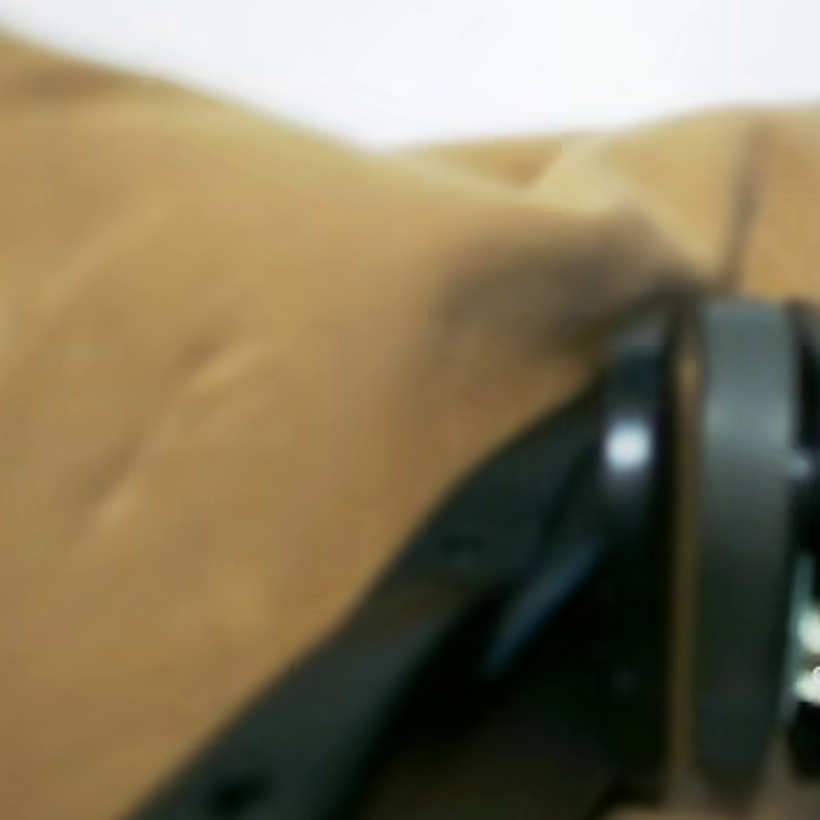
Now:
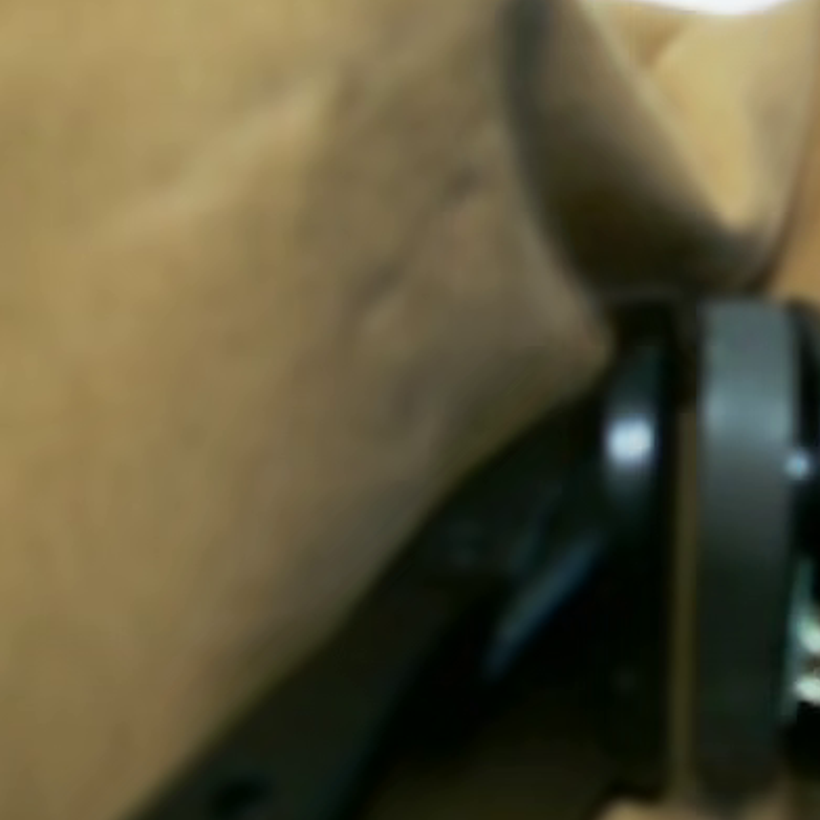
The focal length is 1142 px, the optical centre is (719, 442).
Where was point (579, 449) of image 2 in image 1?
on the gripper
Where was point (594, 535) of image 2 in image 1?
on the gripper
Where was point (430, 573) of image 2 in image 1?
on the gripper
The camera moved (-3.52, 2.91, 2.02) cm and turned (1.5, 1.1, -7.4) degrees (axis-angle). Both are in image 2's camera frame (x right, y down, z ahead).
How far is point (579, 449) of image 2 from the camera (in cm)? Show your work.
In image 1: it moves with the camera, so can't triangulate
Depth by eye ≈ 10.1 cm
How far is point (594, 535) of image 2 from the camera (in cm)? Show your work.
In image 1: it moves with the camera, so can't triangulate
Depth by eye ≈ 9.6 cm
